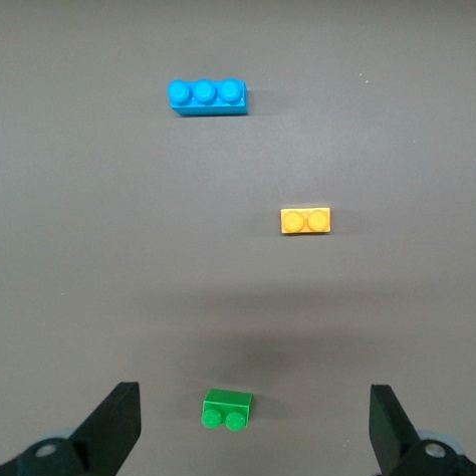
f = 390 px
(1) Tell the distance of the fingers tips to the green brick at (225, 407). I need it in meters. Reply in plain English.
Solution: The straight-line distance between the gripper tips and the green brick at (225, 407) is 0.398 meters.
(2) Which one, up or down in the camera frame, makes the tool point straight at the small two-stud yellow block? Reply in plain English.
Solution: In the camera picture, the jaws need to travel toward the small two-stud yellow block by going up.
(3) Do you need to move left to be aligned with the small two-stud yellow block?
Solution: No
(4) I need the approach-axis distance from the fingertips to the blue brick at (203, 97). I need it in meters. Reply in plain English.
Solution: To be level with the blue brick at (203, 97), the gripper must still advance 0.333 meters.
(5) With depth held fixed, what translation aligns the gripper with the blue brick at (203, 97) (meters)? Reply in plain English.
Solution: Depth aside, aligning with the blue brick at (203, 97) needs a move of 0.086 meters left and 0.215 meters up.
(6) Along the approach direction, how far is the small two-stud yellow block past the fingertips (meters)? Reply in plain English.
Solution: Projected onto the approach axis, the distance from the fingertips to the small two-stud yellow block comes to 0.338 meters.
